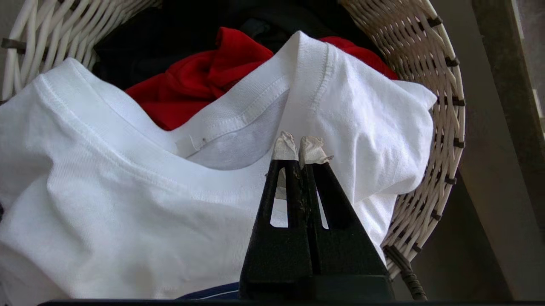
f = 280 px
**what is distance between the spot at pixel (119, 259) and the red cloth at (191, 77)**
11.5 cm

**How far into the scene is the red cloth at (191, 77), counting from the camera?**
18.2 cm

**depth of the spot at pixel (520, 231)**
60.5 cm

